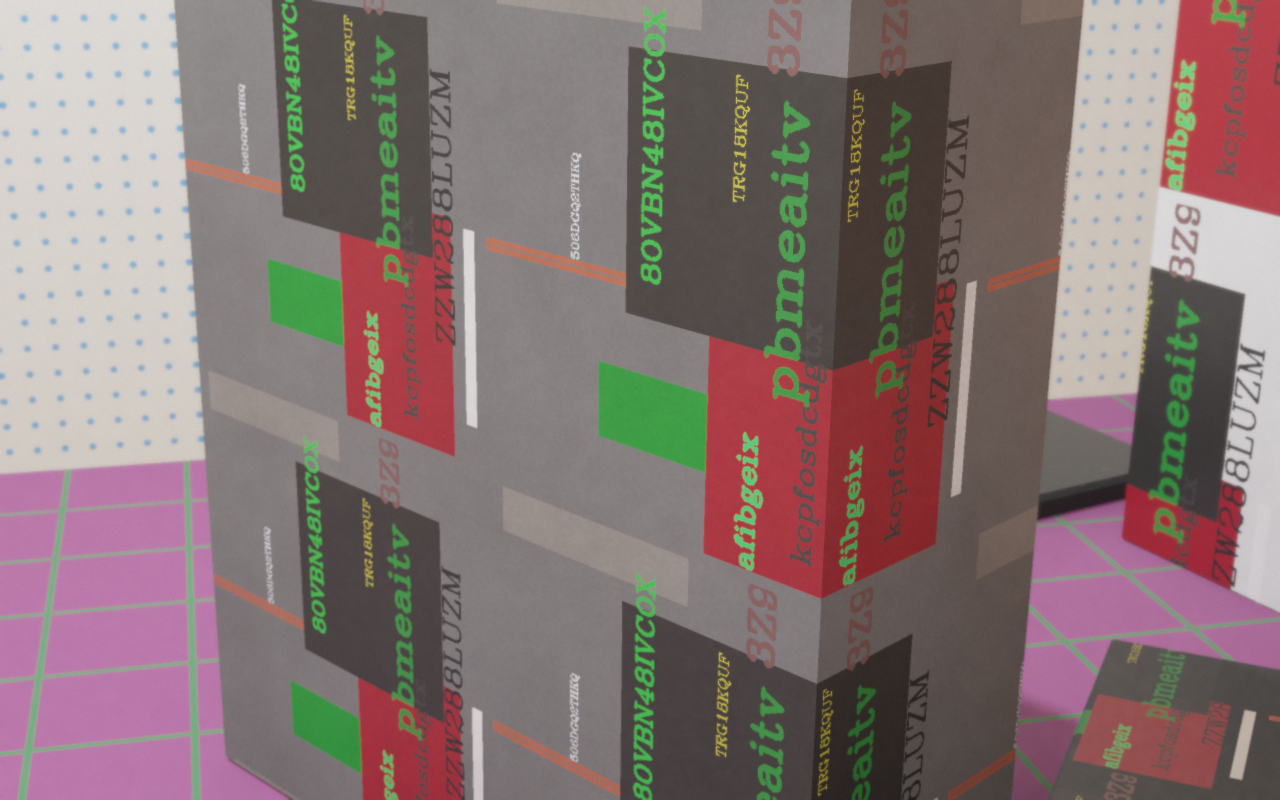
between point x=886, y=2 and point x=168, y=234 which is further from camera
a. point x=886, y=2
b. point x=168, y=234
b.
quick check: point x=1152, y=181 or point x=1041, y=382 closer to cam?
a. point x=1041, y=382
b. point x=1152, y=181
a.
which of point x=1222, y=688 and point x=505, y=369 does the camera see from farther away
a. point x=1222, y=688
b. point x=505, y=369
a.
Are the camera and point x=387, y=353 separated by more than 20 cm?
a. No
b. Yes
b.
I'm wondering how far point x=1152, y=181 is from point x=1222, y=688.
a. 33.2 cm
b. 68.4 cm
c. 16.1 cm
b.
